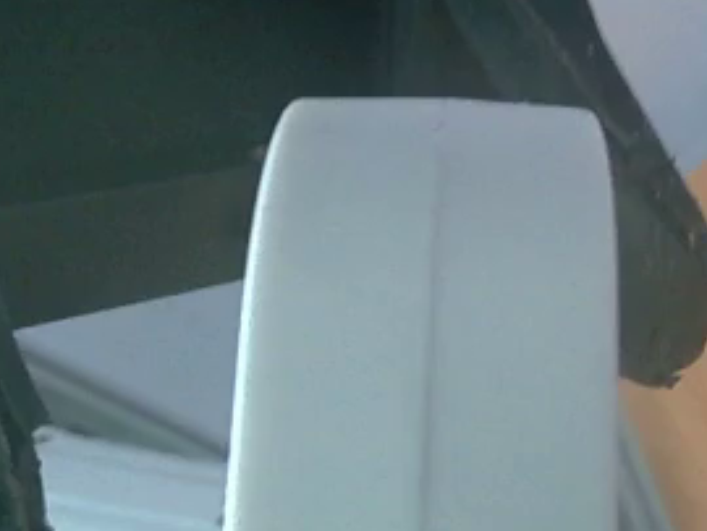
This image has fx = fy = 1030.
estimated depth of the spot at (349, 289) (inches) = 2.4
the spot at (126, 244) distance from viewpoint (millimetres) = 154
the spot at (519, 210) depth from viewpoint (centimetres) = 6.4
